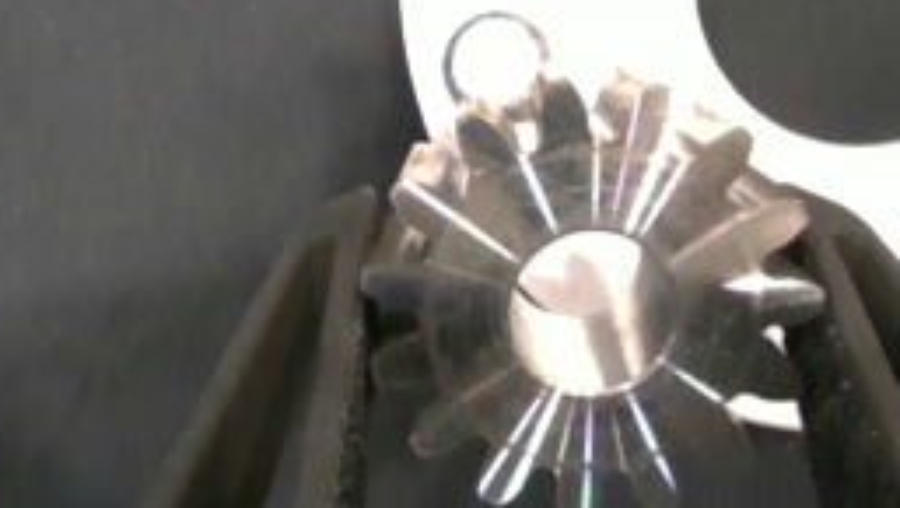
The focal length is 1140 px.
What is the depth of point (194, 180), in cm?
18.8
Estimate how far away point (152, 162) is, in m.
0.189
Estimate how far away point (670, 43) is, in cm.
17.0
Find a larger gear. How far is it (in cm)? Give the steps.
Pixel: (597, 282)
Opposite edges: (530, 482), (661, 90)
Size in pixels = sqrt((661 - 530)^2 + (482 - 90)^2) = 413 px
Physical size ≈ 3.7 cm
Distance = focal length * physical size / size in pixels = 1140 * 3.7 / 413 = 10.2 cm
